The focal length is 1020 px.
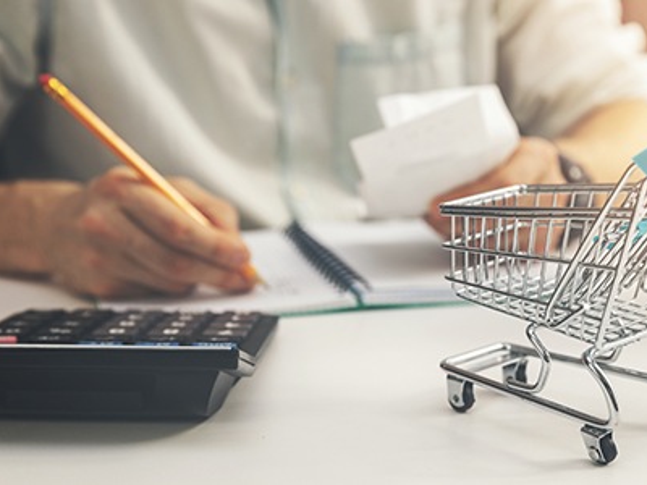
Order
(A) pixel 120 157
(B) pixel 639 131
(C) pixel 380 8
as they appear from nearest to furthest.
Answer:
(A) pixel 120 157 → (B) pixel 639 131 → (C) pixel 380 8

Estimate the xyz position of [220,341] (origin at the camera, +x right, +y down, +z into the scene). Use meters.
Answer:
(-0.05, 0.05, 0.51)

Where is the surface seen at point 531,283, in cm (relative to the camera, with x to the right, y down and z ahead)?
(10, 2, 50)

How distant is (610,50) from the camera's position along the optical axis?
1.14 meters

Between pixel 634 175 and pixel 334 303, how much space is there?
32 centimetres

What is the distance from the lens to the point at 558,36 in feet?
3.87

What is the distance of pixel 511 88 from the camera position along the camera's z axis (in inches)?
49.5

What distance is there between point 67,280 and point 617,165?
47 centimetres

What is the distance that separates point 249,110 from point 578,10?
0.40 meters

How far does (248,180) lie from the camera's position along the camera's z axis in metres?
1.14

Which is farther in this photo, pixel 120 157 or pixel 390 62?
pixel 390 62

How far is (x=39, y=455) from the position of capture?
457mm

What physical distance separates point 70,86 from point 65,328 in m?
0.61

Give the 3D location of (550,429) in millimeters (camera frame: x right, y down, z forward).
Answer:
(107, 88, 476)

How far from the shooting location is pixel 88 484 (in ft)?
1.40

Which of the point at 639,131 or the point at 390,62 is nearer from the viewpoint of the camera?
the point at 639,131

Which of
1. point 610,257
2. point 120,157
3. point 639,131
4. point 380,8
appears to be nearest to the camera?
point 610,257

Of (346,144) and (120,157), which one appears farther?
(346,144)

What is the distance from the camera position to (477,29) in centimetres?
121

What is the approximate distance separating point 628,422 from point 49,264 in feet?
1.65

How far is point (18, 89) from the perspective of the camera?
1096mm

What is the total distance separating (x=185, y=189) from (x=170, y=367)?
354 mm

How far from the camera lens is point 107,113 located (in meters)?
1.09
